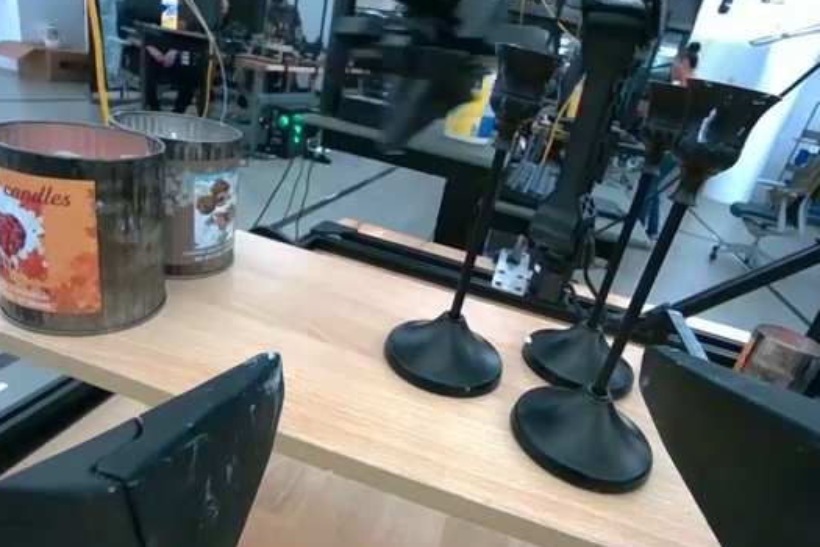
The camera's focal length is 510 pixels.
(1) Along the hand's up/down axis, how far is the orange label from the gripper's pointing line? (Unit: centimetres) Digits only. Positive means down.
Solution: -1
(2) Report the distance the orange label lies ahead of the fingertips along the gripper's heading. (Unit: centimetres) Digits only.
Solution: 12
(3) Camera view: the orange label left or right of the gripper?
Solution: left
